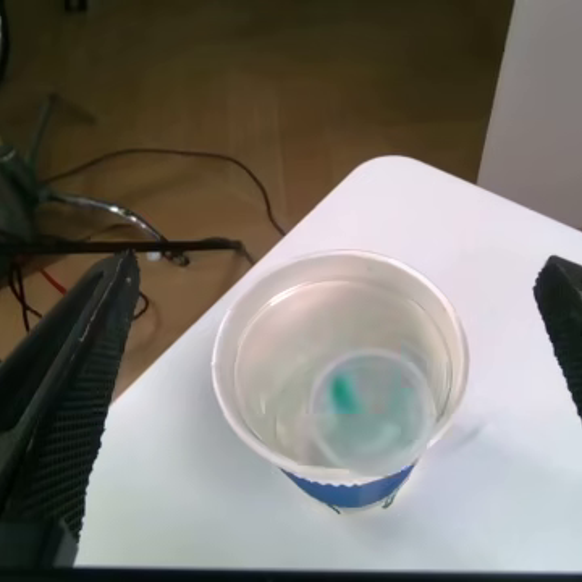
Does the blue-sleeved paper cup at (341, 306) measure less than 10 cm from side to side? yes
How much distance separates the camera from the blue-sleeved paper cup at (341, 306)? Maybe 17.9 cm.
